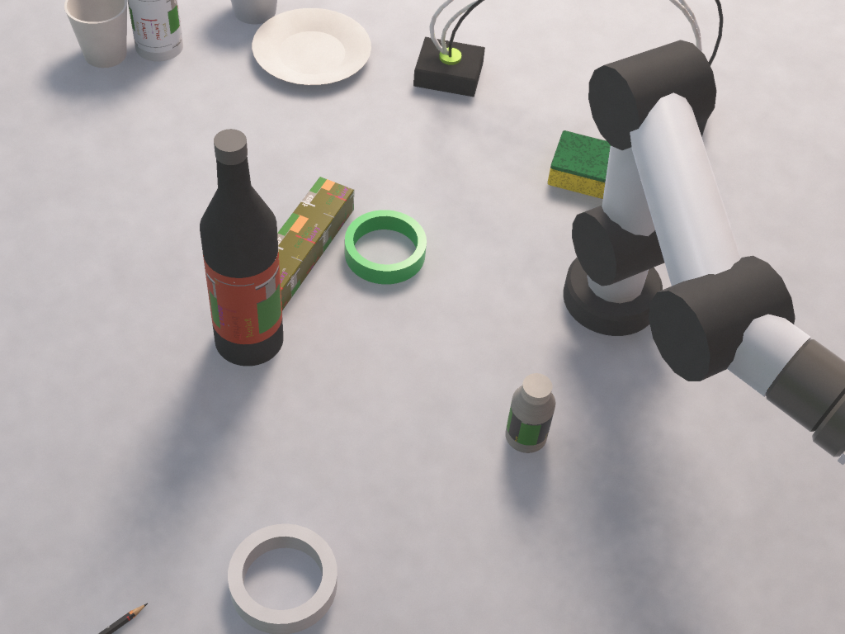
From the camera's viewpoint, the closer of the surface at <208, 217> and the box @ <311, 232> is the surface at <208, 217>.
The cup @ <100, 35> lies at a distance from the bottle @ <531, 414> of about 78 centimetres.
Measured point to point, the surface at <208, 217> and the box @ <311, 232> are 24 centimetres apart.
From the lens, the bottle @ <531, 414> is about 120 centimetres away.
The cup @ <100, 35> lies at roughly 154 centimetres from the camera.
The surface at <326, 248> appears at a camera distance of 141 centimetres.
